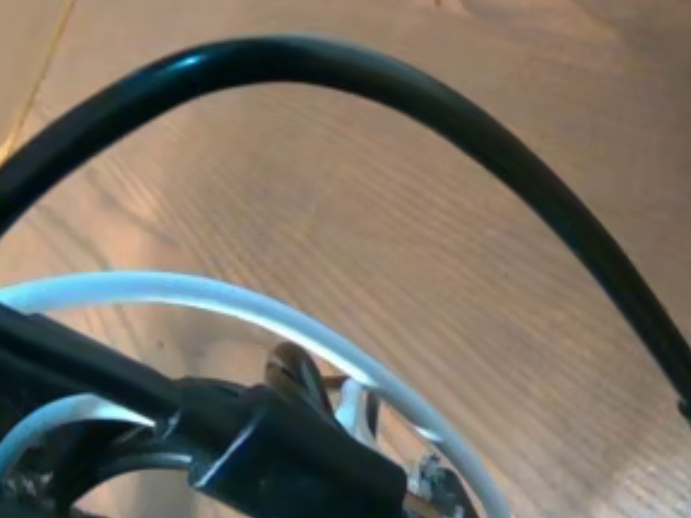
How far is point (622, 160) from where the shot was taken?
26.8 centimetres

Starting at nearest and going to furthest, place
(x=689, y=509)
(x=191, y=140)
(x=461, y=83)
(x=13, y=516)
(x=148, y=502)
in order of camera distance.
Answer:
1. (x=13, y=516)
2. (x=689, y=509)
3. (x=461, y=83)
4. (x=148, y=502)
5. (x=191, y=140)

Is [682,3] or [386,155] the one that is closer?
[682,3]

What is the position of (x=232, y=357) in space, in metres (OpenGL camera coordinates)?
(-0.059, -0.052, -0.410)

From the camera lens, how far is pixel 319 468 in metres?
0.09

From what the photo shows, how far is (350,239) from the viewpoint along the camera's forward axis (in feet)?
1.20

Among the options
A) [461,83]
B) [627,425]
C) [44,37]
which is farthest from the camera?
[44,37]

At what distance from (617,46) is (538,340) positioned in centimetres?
11.0

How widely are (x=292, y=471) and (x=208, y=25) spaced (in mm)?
505

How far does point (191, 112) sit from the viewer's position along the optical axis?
1.735 feet

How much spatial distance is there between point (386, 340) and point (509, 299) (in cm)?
6.3

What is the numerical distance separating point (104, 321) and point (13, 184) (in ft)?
1.55

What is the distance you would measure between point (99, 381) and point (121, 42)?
63.4 cm

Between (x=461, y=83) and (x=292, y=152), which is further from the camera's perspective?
(x=292, y=152)

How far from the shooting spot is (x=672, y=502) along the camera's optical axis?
0.22 m

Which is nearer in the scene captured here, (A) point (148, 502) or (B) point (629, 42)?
(B) point (629, 42)

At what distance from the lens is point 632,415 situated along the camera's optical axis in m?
0.24

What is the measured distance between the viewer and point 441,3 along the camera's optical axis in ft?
1.19

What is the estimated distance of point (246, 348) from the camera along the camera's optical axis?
403mm

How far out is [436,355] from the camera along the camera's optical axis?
1.000 ft

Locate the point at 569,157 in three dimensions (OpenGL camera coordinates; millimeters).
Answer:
(81, 37, -285)

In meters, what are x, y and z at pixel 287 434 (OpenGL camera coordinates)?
(-0.006, -0.019, -0.085)

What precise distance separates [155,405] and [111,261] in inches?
19.65
